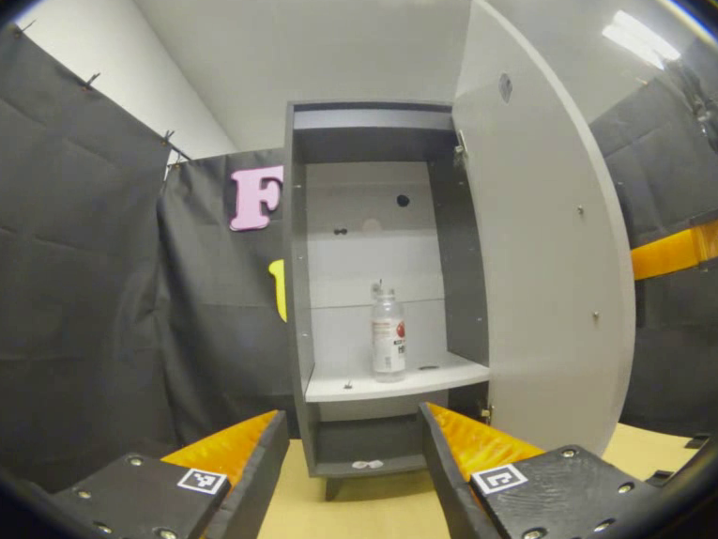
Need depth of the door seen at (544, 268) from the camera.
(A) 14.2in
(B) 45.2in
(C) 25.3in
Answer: (A)
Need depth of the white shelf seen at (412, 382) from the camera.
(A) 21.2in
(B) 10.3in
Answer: (A)
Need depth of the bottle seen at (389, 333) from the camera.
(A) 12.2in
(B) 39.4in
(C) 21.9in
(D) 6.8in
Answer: (C)
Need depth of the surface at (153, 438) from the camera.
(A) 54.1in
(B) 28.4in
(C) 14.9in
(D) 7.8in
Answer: (B)
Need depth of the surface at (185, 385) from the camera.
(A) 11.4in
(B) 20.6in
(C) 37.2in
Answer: (C)
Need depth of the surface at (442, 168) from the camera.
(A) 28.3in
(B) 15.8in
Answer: (A)
